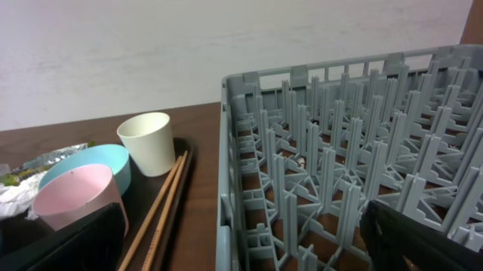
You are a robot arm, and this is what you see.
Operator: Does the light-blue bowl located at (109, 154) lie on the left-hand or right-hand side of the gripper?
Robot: left
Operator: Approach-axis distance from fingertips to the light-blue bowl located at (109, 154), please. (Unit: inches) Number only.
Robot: 10.4
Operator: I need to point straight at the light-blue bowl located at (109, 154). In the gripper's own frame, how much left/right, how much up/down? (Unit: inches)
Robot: left: 8.2, then down: 4.7
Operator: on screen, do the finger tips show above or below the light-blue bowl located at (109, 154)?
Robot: below
